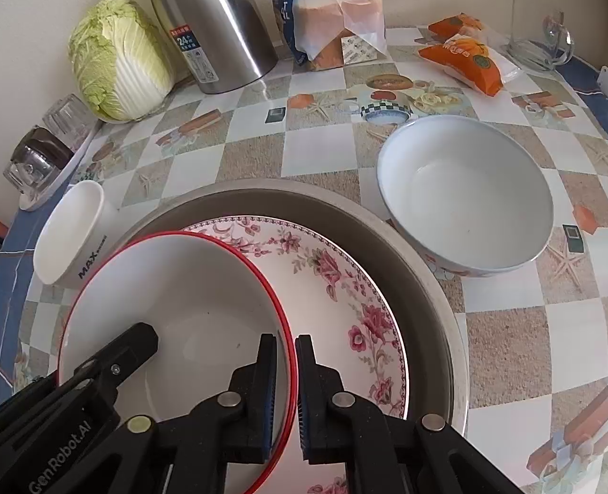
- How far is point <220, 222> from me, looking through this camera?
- ~16.3 centimetres
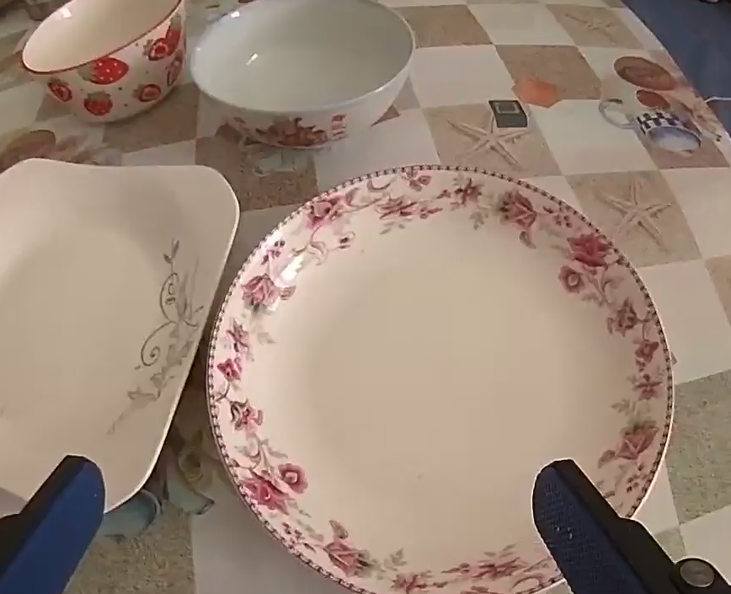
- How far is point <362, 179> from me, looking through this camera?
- ~22.6 centimetres
